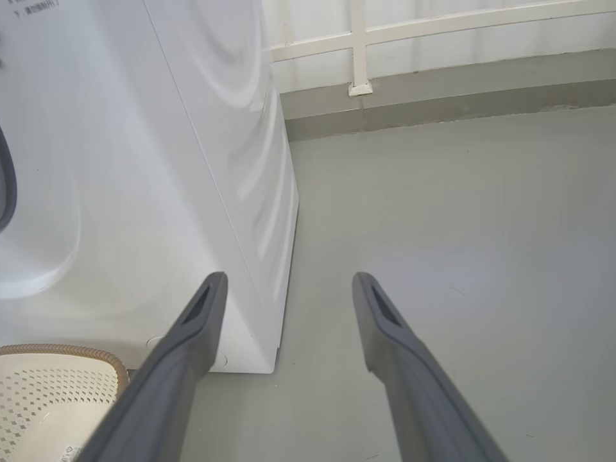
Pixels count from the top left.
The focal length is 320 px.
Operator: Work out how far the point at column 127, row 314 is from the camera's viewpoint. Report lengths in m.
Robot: It's about 0.327 meters away.
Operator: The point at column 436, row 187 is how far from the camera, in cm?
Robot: About 66.3 centimeters.
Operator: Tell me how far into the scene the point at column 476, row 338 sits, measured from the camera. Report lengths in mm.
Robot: Estimated at 433 millimeters.
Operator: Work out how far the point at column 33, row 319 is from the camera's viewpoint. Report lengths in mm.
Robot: Around 348 millimeters.
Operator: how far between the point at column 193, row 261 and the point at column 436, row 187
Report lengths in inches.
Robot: ~21.7 inches
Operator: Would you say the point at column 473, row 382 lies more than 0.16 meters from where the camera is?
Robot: Yes
